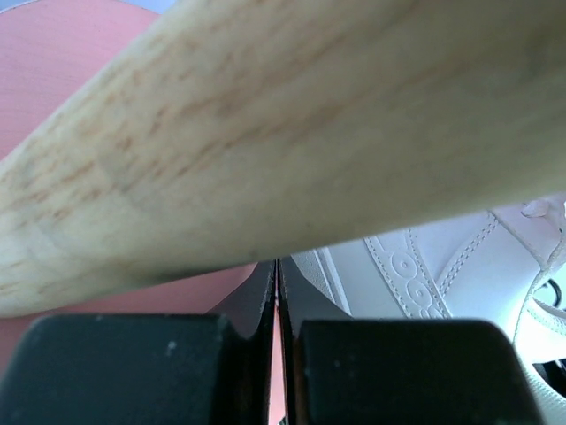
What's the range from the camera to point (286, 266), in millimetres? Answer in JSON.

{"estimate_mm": 120}

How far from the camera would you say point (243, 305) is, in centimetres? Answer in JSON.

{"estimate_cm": 8.6}

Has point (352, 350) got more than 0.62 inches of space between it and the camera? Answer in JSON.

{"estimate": true}

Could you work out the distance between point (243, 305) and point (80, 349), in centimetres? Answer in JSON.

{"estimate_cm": 5.5}

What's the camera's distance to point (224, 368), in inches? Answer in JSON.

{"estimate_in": 1.4}

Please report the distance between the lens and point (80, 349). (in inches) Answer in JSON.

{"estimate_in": 1.3}

